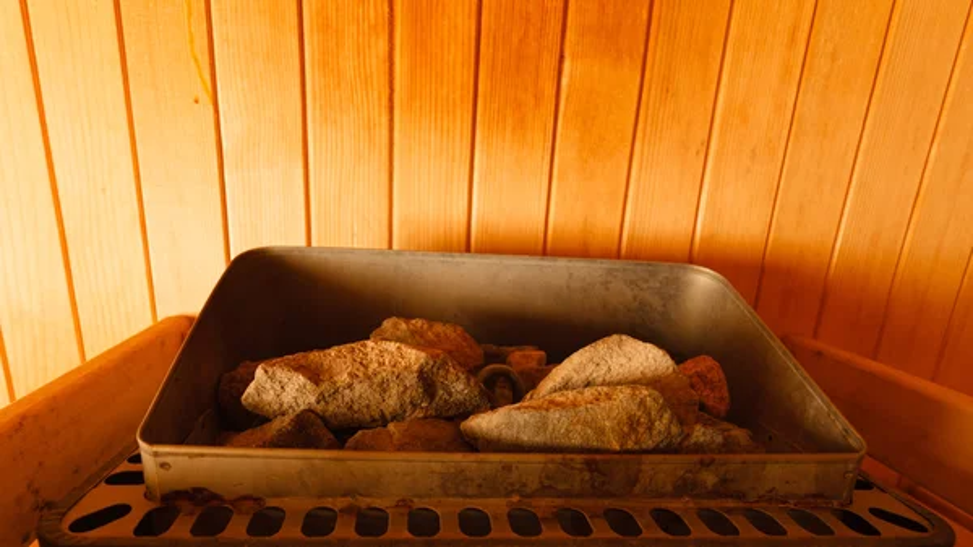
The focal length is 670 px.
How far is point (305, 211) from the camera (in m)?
0.480
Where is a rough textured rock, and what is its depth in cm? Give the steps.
Position in the image: (365, 383)
Endpoints: (248, 387), (479, 383)
Size in the image = √((479 - 248)² + (387 - 383)²) = 231 px
True size ≈ 11.9 cm
Distance from the camera = focal length · true size / size in the image = 670 · 11.9 / 231 = 34.5 cm
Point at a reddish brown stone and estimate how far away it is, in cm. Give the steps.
Position in the image: (707, 385)
Endpoints: (694, 357), (725, 416)
Size in the image = √((725 - 694)² + (416 - 357)²) = 67 px
True size ≈ 3.8 cm
Distance from the camera = focal length · true size / size in the image = 670 · 3.8 / 67 = 38.0 cm
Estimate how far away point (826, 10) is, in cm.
47.2
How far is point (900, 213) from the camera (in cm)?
51.8
